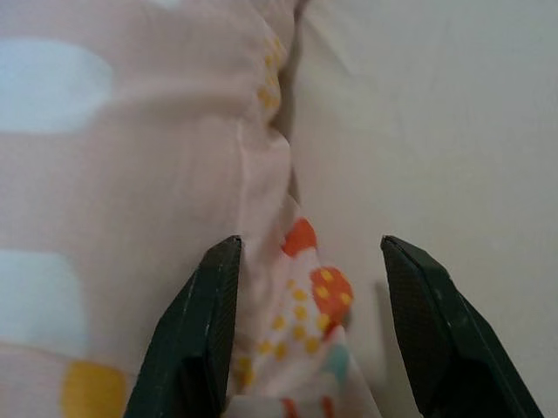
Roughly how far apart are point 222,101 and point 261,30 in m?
0.062

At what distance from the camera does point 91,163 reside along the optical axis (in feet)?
0.297

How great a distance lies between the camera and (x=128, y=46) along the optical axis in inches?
4.20

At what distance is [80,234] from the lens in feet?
0.276

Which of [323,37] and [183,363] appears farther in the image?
[323,37]

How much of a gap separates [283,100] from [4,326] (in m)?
0.185

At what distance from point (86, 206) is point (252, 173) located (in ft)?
0.210

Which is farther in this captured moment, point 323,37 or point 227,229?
point 323,37

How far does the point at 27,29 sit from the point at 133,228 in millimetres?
65

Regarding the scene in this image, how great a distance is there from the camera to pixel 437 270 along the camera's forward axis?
0.086 metres

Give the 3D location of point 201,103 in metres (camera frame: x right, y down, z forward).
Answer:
(-0.028, -0.037, 0.126)

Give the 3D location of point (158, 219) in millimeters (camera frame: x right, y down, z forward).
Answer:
(-34, 4, 99)

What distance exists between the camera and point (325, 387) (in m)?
0.112

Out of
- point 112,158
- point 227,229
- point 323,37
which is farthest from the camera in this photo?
point 323,37

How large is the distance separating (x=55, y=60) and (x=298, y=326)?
10.9 centimetres

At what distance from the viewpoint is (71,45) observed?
0.099 metres

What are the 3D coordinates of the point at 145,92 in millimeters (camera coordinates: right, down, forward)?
(-41, -34, 106)

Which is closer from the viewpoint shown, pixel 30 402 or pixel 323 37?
pixel 30 402

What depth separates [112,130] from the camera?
9.6 cm

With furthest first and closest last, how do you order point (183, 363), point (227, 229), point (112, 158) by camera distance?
1. point (227, 229)
2. point (112, 158)
3. point (183, 363)

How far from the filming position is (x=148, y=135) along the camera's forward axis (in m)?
0.103

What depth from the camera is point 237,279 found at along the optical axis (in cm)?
10.7

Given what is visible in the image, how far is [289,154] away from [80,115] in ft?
0.306
